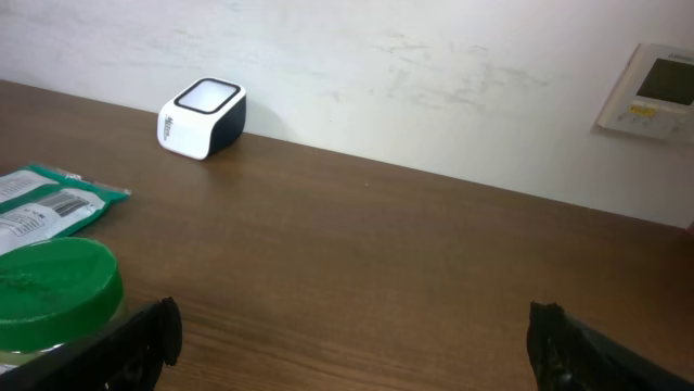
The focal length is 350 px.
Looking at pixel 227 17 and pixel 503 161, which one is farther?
pixel 503 161

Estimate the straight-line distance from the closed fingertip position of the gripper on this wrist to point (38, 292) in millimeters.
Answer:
187

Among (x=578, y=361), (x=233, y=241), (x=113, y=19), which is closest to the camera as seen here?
(x=578, y=361)

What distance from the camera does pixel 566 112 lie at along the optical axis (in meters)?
0.56

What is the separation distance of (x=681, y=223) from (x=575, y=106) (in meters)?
0.31

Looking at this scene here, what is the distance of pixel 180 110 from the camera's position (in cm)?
50.3

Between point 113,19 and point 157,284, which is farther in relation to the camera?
point 113,19

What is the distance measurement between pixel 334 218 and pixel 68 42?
56.7cm

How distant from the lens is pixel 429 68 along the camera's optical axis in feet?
1.82

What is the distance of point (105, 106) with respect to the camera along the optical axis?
62.3 centimetres

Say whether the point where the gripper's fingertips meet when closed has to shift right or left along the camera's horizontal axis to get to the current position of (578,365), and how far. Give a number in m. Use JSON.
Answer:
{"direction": "right", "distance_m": 0.049}

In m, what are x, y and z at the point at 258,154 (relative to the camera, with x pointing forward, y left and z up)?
(0.569, 0.138, 0.064)

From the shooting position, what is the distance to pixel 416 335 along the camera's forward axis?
0.31m

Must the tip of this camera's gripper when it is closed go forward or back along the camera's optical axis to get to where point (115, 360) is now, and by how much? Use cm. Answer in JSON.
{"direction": "back", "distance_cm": 2.0}

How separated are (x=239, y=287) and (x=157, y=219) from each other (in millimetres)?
137

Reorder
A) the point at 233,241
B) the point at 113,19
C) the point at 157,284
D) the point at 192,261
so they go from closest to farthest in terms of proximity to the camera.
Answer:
the point at 157,284, the point at 192,261, the point at 233,241, the point at 113,19

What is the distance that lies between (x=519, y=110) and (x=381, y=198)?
0.28m

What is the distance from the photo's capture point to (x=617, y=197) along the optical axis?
0.62 meters

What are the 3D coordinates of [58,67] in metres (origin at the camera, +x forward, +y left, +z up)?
(0.623, 0.511, 0.226)

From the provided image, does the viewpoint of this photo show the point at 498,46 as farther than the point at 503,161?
No

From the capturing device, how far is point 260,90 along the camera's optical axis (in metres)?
0.60

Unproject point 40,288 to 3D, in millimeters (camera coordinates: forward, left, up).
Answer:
(188, 163, -51)

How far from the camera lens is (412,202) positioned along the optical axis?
52.4cm

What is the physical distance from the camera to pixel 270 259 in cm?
36.2

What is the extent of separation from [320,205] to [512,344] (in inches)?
10.52

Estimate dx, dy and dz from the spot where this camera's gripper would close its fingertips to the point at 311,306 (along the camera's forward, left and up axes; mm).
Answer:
(222, 29, -67)

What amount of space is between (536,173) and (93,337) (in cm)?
67.1
